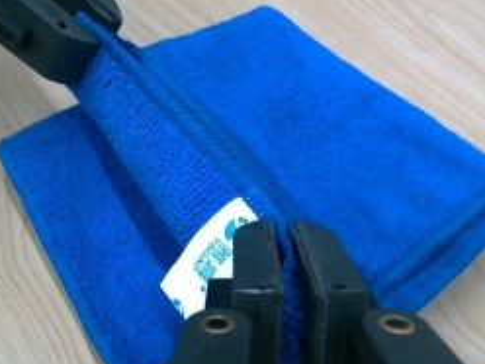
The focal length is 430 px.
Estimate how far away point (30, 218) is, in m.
0.156
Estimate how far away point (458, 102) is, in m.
0.200
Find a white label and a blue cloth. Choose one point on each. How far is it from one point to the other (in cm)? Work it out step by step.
White label: at (206, 261), depth ~ 9.6 cm
Blue cloth: at (225, 114), depth ~ 17.3 cm
Difference in the image plane ~ 5.4 cm
Depth difference = 17.3 - 9.6 = 7.7 cm
Straight-line distance = sqrt(difference in the image plane**2 + depth difference**2) = sqrt(5.4**2 + 7.7**2) = 9.4 cm
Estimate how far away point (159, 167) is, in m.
0.113
